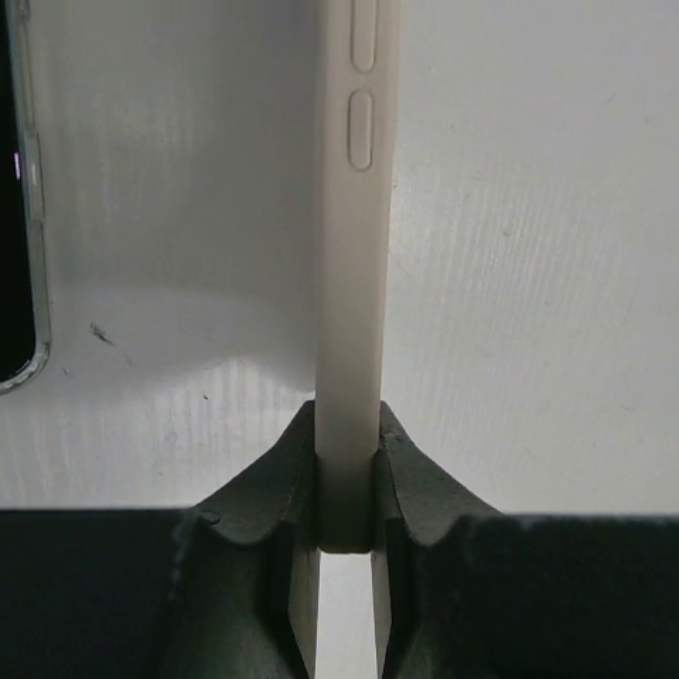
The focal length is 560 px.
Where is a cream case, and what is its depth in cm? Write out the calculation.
Location: (352, 212)
Opposite edges: (317, 275), (385, 276)
Span in the image = √((385 - 317)² + (276 - 275)²) = 68 px
Real span ≈ 1.1 cm
Distance from the camera = focal length · real span / span in the image = 560 · 1.1 / 68 = 9.1 cm
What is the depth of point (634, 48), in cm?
18.7
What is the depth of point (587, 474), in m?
0.260
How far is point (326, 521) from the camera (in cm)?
10.4
